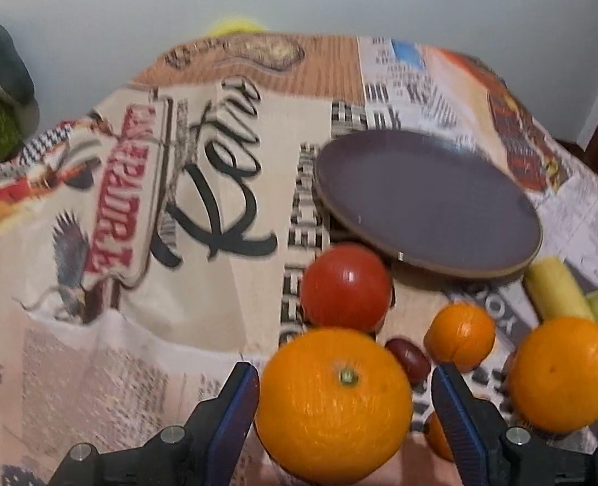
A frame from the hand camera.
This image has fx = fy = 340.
Input: Estimate the distance from the camera to the small tangerine at x=459, y=336. Answer in mm.
Output: 151 mm
Input: Looking at this photo, what's the depth of the surface at x=133, y=152? Answer in mm.
Output: 288 mm
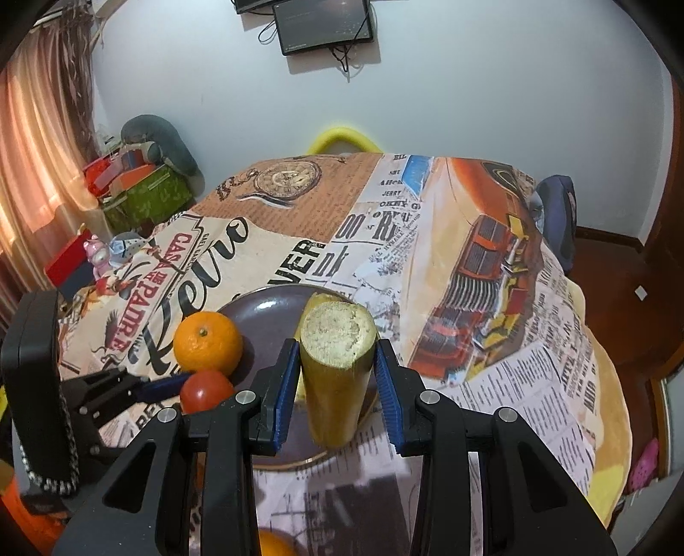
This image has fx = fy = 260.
Input: Estimate the distance from the camera to the table at x=513, y=320. Answer in mm.
Output: 220 mm
Input: Looking at this photo, what's the depth of the surface at x=556, y=341? Answer in mm.
Output: 190 mm
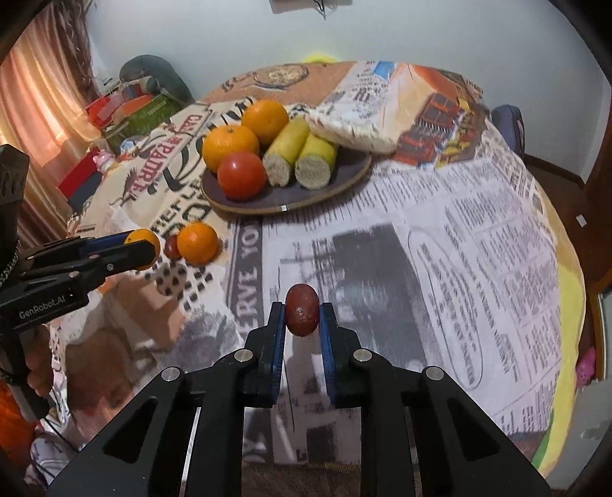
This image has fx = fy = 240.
Input: Estimate the distance from the camera to the dark plate at x=329, y=187. Answer in mm.
Output: 215 mm
Input: Looking at this photo, what's the depth of the dark red date-like fruit at x=302, y=314? Answer in mm.
Output: 112 mm
